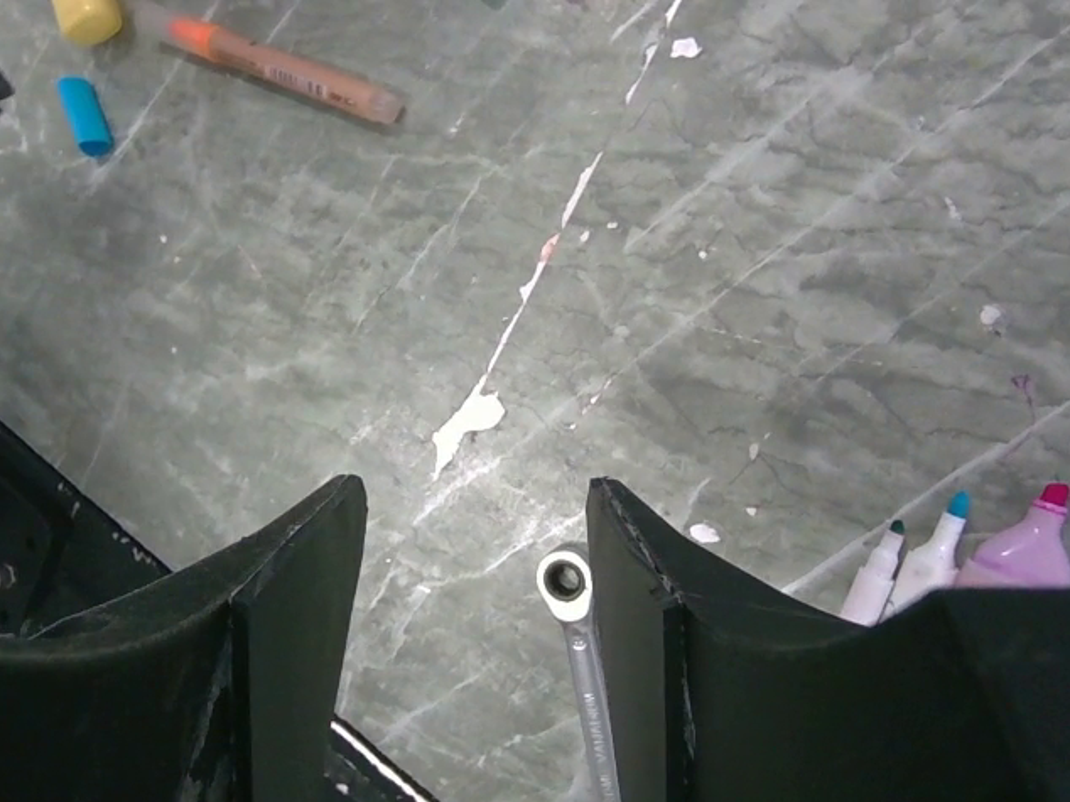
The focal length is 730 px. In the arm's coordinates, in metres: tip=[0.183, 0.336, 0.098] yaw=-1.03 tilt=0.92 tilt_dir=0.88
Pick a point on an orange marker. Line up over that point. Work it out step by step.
Orange marker: pixel (321, 83)
Going straight down, the gripper lands at: (603, 456)
Offset right in the image ≈ -0.094 m
Offset up in the image ≈ 0.125 m
Image right, in the arm's axes = (cos(yaw), sin(yaw)) = (cos(-1.03), sin(-1.03)) = (0.515, -0.857)
Image up, in the arm's axes = (-sin(yaw), cos(yaw)) = (0.857, 0.515)
Move = offset right × image right + offset up × image up = -0.094 × (0.515, -0.857) + 0.125 × (0.857, 0.515) = (0.059, 0.145) m
Goal = tip + move = (0.183, 0.336) + (0.059, 0.145) = (0.242, 0.481) m
Distance to move = √(0.059² + 0.145²) = 0.157 m
Lined up before the move (within 0.02 m)? 0.157 ≥ 0.02, so no
